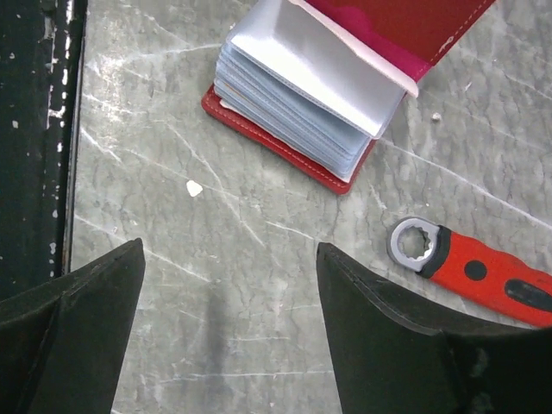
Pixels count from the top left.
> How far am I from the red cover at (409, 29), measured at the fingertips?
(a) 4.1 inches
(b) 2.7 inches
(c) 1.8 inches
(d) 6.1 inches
(d)
